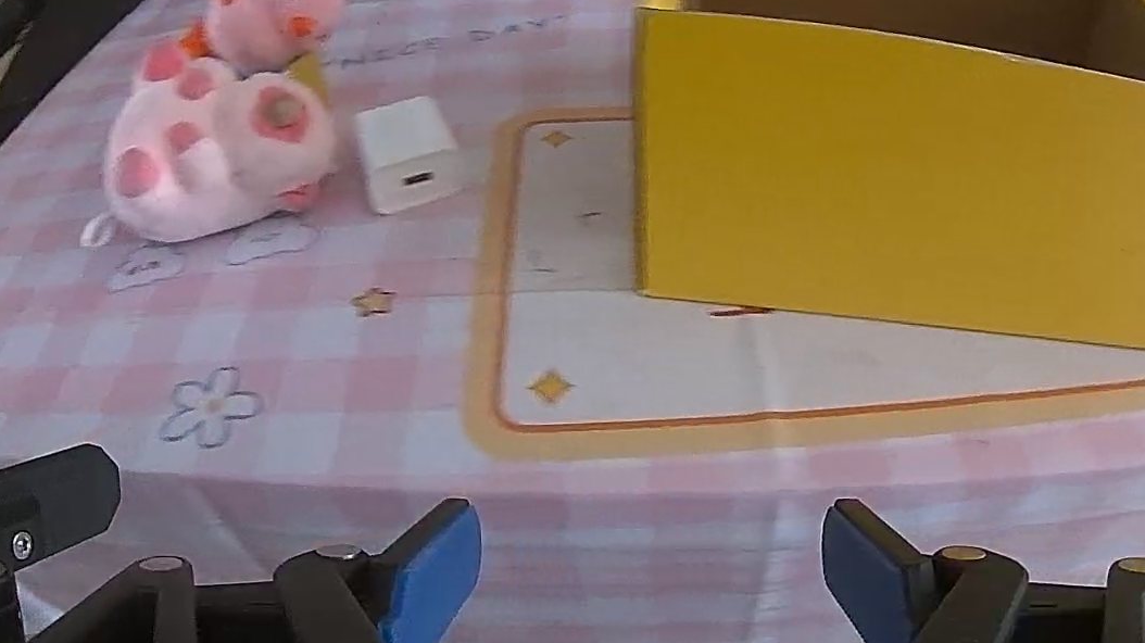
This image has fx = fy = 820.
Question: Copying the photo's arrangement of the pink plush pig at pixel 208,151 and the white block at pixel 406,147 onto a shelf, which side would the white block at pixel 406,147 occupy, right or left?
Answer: right

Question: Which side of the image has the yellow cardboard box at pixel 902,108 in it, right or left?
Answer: right

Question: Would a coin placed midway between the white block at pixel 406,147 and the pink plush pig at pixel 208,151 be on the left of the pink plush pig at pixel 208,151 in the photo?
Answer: no

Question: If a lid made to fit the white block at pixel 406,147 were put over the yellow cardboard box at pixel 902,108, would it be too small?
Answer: yes

